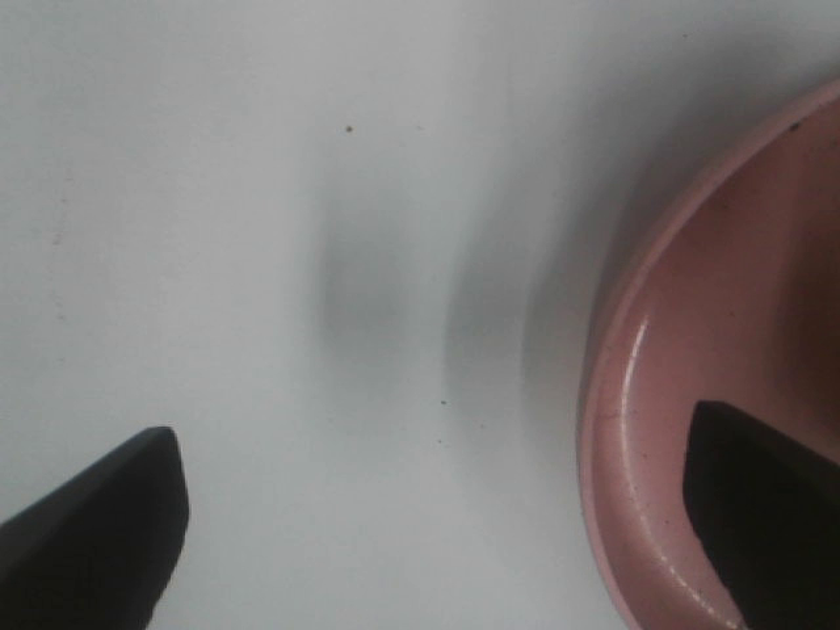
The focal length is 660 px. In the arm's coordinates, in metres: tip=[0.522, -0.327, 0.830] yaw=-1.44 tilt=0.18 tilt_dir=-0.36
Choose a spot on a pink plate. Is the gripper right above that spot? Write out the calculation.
Pink plate: pixel (683, 393)
Spot straight below the gripper: (396, 353)
Offset right in the picture ≈ 0.078 m
Offset up in the picture ≈ -0.008 m
Picture right, in the arm's axes = (cos(yaw), sin(yaw)) = (cos(-1.44), sin(-1.44)) = (0.130, -0.991)
Picture up, in the arm's axes = (-sin(yaw), cos(yaw)) = (0.991, 0.130)
Move = offset right × picture right + offset up × picture up = 0.078 × (0.130, -0.991) + (-0.008) × (0.991, 0.130) = (0.002, -0.078) m
Goal = tip + move = (0.522, -0.327) + (0.002, -0.078) = (0.524, -0.405) m
Length of the move = √(0.002² + (-0.078)²) = 0.078 m
Lined up (within 0.02 m)? 0.078 ≥ 0.02, so no
